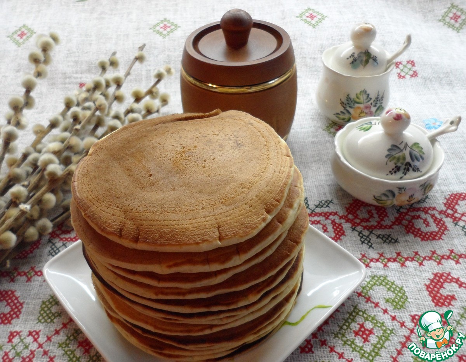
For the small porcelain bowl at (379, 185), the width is 90 mm.
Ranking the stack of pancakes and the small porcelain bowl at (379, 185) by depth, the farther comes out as the small porcelain bowl.
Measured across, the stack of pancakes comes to 150 mm.
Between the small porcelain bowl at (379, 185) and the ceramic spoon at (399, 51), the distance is 152 mm.
